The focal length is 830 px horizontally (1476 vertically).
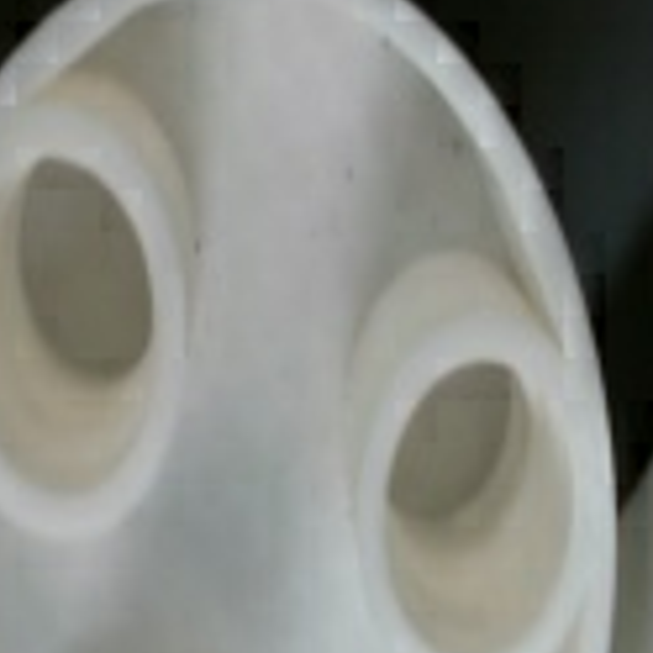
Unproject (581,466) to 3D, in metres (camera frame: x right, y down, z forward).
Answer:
(0.033, 0.010, 0.111)

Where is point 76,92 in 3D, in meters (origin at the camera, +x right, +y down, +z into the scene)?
(-0.033, -0.017, 0.107)

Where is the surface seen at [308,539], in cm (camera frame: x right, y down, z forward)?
(-0.3, 1.9, 13.2)

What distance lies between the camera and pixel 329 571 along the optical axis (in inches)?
5.23

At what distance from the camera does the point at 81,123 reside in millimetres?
104

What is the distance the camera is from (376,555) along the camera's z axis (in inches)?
4.38

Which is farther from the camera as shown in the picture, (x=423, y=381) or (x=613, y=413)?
(x=613, y=413)

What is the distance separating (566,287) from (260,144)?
4.4 cm

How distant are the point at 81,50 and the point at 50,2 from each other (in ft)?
0.084

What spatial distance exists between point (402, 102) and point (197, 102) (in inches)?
1.17

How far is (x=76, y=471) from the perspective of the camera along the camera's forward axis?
0.114m

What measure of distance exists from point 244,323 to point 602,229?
2.29 inches

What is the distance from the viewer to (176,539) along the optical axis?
0.429 ft

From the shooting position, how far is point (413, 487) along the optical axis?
134 millimetres

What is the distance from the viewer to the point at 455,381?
13.1 centimetres

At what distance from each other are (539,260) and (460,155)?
0.018m

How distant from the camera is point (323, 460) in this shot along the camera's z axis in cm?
13.0

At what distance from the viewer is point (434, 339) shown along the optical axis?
110mm

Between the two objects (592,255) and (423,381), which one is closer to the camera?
(423,381)

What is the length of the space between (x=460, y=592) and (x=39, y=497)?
6.1 cm
